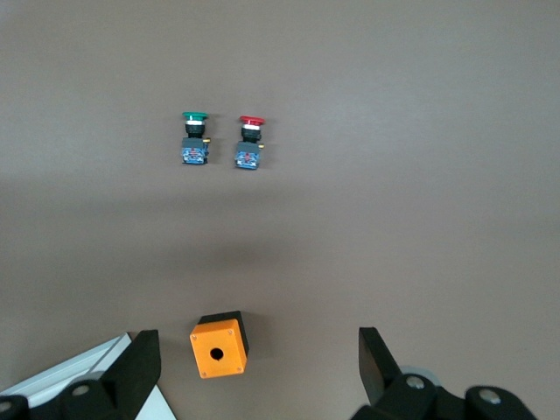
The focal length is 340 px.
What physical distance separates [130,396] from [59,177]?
1.845 feet

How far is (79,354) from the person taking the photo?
62.1 centimetres

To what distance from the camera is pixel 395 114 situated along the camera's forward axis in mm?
515

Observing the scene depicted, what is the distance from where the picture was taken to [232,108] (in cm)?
53.0

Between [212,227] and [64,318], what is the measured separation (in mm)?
332

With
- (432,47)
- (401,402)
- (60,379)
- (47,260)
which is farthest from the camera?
(47,260)

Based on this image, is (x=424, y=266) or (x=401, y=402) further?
(x=424, y=266)

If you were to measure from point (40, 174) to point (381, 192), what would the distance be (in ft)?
1.860

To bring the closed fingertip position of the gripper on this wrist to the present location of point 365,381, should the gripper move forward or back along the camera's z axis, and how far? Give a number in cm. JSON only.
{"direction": "back", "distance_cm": 2.7}

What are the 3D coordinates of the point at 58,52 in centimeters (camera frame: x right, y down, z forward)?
(-35.4, -25.2, 53.1)

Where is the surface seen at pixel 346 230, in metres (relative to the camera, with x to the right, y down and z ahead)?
(0.104, 0.031, 0.552)

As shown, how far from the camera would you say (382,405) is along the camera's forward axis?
0.093 metres

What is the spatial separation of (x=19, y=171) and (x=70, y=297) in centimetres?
23.4

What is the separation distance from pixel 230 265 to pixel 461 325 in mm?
403

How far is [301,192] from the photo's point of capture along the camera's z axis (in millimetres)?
546

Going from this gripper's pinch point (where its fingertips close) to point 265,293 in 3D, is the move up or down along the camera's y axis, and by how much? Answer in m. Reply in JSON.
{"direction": "down", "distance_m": 0.081}

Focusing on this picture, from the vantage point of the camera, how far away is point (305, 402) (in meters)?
0.613

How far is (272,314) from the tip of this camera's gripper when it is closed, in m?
0.439

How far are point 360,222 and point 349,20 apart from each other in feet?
1.003

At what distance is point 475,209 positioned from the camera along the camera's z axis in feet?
1.748

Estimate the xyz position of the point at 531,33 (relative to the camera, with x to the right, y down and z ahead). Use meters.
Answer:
(0.359, -0.256, 0.483)

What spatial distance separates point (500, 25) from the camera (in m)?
0.484

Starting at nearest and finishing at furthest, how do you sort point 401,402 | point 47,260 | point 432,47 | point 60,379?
point 401,402 < point 432,47 < point 60,379 < point 47,260

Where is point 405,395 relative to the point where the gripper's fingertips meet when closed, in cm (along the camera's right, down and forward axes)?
(4.7, -0.6, -6.5)

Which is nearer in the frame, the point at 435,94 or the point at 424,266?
the point at 435,94

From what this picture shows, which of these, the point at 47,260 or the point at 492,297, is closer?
the point at 492,297

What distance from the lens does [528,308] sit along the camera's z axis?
0.555 m
